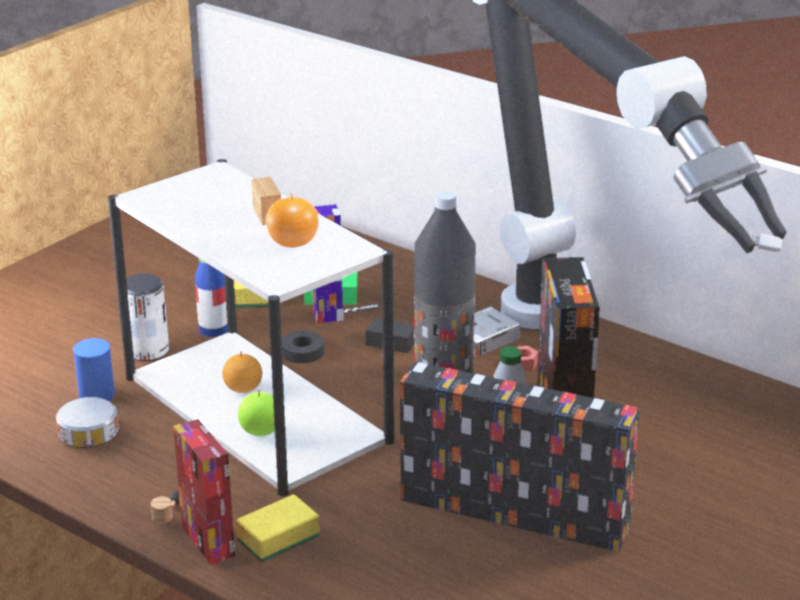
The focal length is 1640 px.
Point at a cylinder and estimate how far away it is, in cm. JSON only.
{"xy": [94, 369], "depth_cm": 238.0}
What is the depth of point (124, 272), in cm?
237.6
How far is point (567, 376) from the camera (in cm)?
227.6
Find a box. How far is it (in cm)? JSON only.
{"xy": [204, 491], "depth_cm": 202.7}
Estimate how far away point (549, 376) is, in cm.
231.5
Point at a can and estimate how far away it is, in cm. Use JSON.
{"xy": [87, 422], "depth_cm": 230.5}
